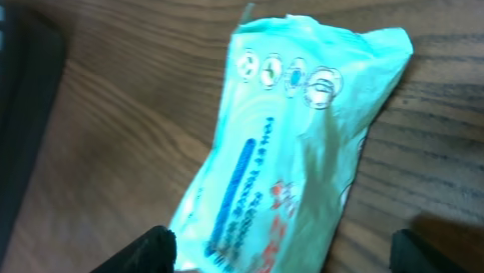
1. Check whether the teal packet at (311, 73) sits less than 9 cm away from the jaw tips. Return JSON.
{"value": true}
